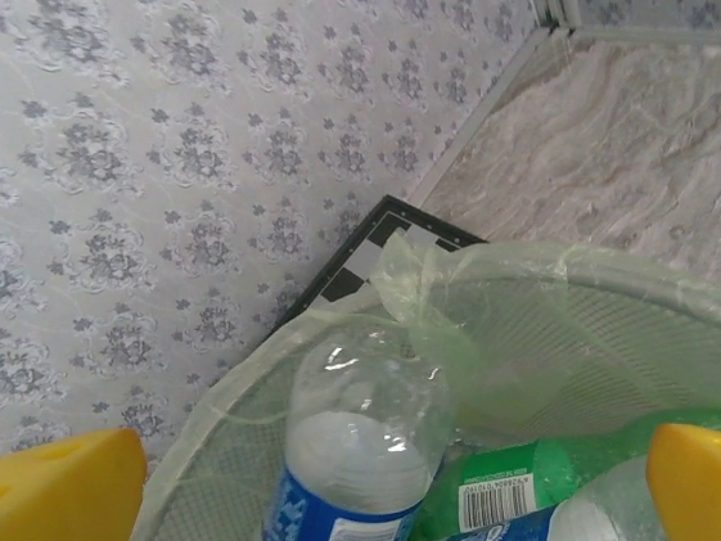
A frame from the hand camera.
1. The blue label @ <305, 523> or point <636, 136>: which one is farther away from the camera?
Point <636, 136>
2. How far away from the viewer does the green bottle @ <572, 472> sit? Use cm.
About 17.3 cm
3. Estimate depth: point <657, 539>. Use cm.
About 13.7 cm
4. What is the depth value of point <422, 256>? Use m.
About 0.183 m
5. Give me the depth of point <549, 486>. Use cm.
About 17.4 cm
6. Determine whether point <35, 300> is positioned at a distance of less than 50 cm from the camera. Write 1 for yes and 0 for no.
1
